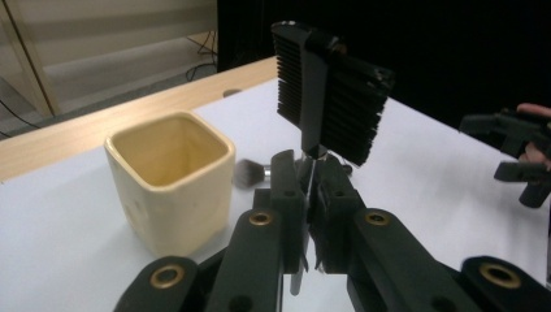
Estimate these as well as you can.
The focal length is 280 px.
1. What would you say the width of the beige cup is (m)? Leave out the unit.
0.101
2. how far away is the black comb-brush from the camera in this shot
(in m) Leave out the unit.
0.080
